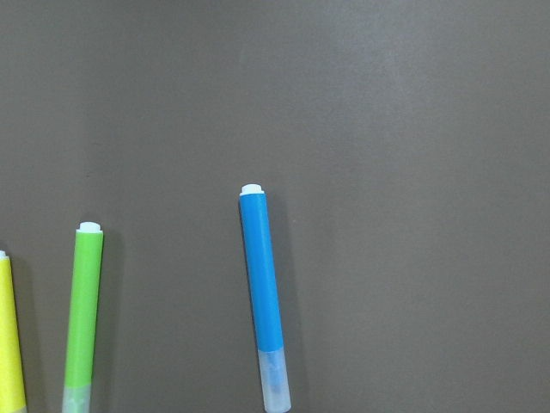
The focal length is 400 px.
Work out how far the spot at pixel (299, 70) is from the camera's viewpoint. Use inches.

9.3 in

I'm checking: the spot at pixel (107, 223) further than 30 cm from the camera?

No

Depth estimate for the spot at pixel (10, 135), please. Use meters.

0.240 m

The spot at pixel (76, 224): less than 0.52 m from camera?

Yes

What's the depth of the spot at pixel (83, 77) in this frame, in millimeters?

241 mm

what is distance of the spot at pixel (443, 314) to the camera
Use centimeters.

22.6 cm

